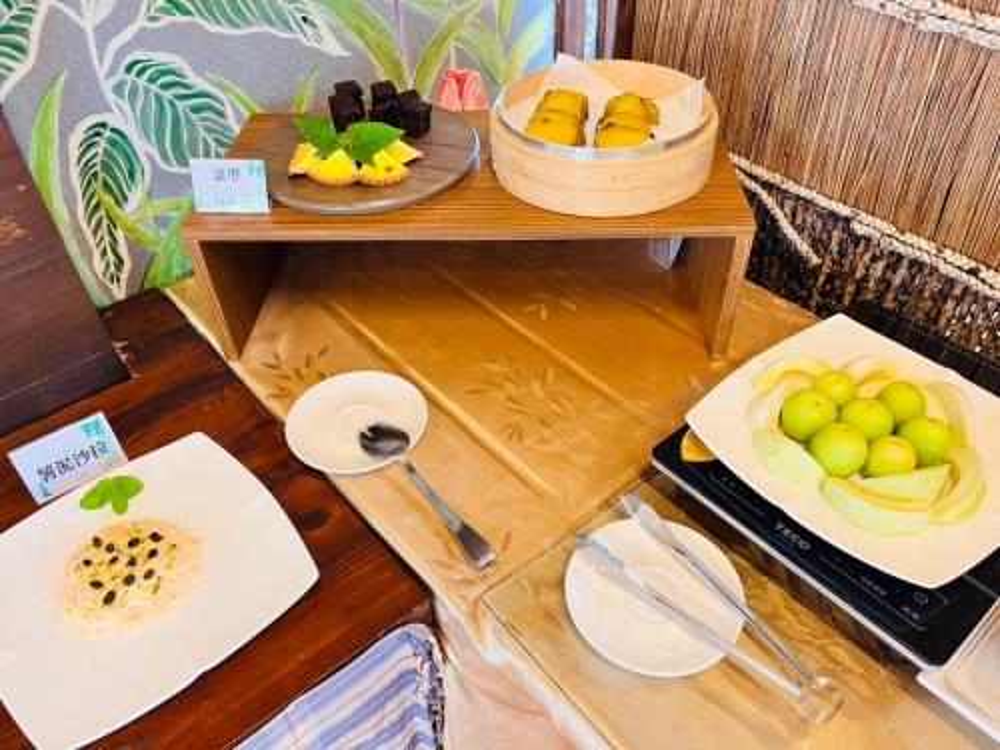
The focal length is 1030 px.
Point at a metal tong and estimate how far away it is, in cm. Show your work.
Position in the image: (805, 677)
Opposite edges: (627, 495), (835, 713)
Size in pixels = √((835 − 627)² + (713 − 495)²) = 301 px
Real size ≈ 22.6 cm
Distance from the camera = focal length × real size / size in pixels = 1030 × 22.6 / 301 = 77.3 cm
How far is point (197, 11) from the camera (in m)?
1.085
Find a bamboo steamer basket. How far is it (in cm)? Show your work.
Position in the image: (603, 165)
Opposite edges: (493, 161), (715, 145)
Size in pixels = √((715 − 493)² + (161 − 145)²) = 223 px
Real size ≈ 20.7 cm
Distance from the camera = focal length × real size / size in pixels = 1030 × 20.7 / 223 = 95.6 cm
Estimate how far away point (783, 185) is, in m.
1.093
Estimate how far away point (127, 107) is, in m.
1.094
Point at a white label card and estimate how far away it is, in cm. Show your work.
Position in the image: (69, 457)
Opposite edges: (21, 477), (117, 439)
Size in pixels = √((117 − 21)² + (477 − 439)²) = 103 px
Real size ≈ 9.5 cm
Distance from the camera = focal length × real size / size in pixels = 1030 × 9.5 / 103 = 95.0 cm
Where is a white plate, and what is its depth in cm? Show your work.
Position in the image: (643, 621)
Opposite edges: (567, 577), (739, 631)
Size in pixels = √((739 − 567)² + (631 − 577)²) = 180 px
Real size ≈ 14.1 cm
Distance from the camera = focal length × real size / size in pixels = 1030 × 14.1 / 180 = 80.7 cm
